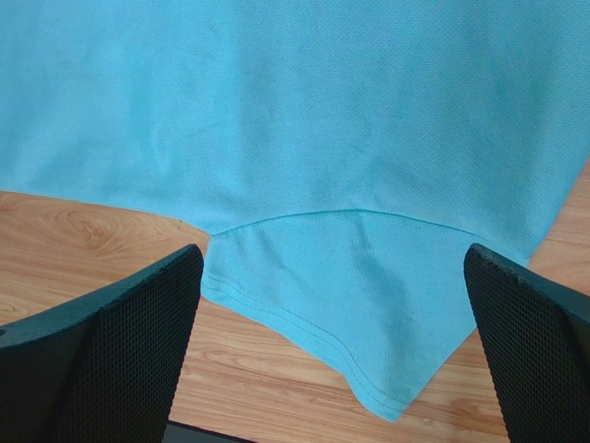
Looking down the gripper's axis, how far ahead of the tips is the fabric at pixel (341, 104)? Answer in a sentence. Counting only the direction the gripper points, the fabric is ahead of the jaw tips by 0.102 m.
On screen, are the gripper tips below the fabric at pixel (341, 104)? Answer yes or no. Yes.
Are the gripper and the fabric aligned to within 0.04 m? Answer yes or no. Yes
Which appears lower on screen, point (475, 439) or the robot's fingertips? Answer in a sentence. In the frame, point (475, 439) appears lower than the robot's fingertips.
